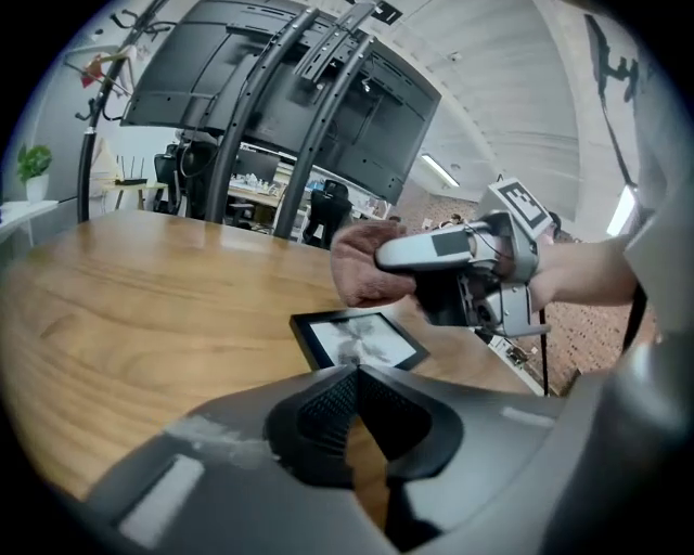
range to the bunched brown cloth at (363, 268)	5 inches
range to the surface at (359, 282)	5 inches
range to the surface at (222, 295)	7 inches
range to the surface at (248, 243)	13 inches
range to the surface at (335, 257)	6 inches
